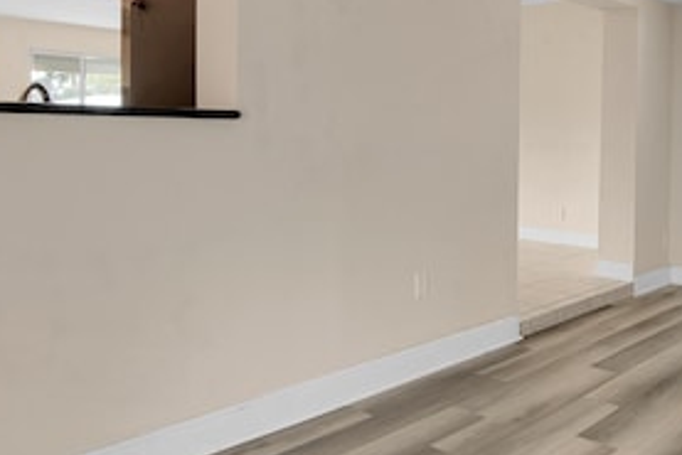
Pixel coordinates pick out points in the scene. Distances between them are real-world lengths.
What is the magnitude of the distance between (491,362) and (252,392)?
59.0 inches

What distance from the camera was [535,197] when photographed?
7441 millimetres

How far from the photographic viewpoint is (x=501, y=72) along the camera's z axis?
4168mm

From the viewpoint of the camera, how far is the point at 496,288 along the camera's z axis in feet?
14.1

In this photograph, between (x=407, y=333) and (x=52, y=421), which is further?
(x=407, y=333)

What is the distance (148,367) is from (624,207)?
4.13 meters

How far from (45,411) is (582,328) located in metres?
3.31

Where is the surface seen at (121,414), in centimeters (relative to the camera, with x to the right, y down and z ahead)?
(-77, 66, 282)

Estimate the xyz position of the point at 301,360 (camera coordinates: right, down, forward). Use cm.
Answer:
(-15, 58, 335)

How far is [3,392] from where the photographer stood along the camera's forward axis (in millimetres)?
2555

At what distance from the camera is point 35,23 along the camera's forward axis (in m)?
9.59

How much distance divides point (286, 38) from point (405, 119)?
2.73 feet

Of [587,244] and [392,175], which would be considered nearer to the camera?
[392,175]

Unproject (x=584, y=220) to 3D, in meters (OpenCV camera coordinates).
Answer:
(2.50, -0.08, 7.02)

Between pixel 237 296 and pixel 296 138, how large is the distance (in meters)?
0.72

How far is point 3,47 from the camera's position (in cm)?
936

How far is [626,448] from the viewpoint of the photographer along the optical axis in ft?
9.55

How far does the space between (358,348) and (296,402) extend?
0.41m

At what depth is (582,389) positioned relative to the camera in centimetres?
359

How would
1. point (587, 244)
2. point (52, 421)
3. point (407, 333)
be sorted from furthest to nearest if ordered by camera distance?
point (587, 244) → point (407, 333) → point (52, 421)

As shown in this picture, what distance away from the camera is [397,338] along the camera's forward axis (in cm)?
375

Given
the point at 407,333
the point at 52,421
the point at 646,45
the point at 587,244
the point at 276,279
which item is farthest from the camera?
the point at 587,244

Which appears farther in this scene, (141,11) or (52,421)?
(141,11)
